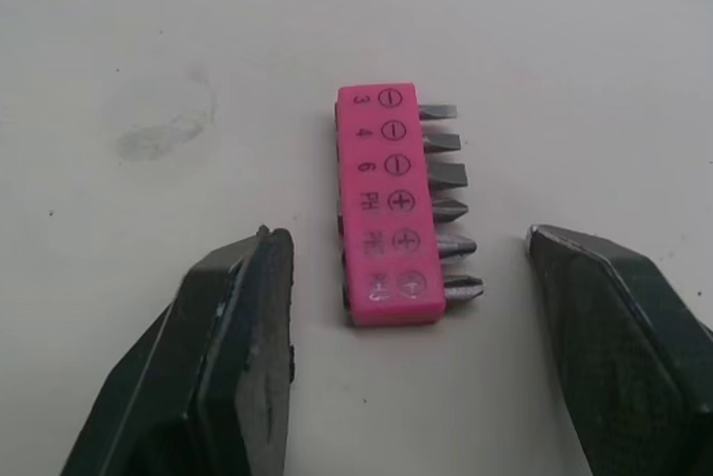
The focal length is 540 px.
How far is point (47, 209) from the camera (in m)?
0.110
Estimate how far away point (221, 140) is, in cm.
11.7
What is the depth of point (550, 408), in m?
0.090
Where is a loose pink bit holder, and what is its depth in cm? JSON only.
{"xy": [390, 205], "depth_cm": 9.6}
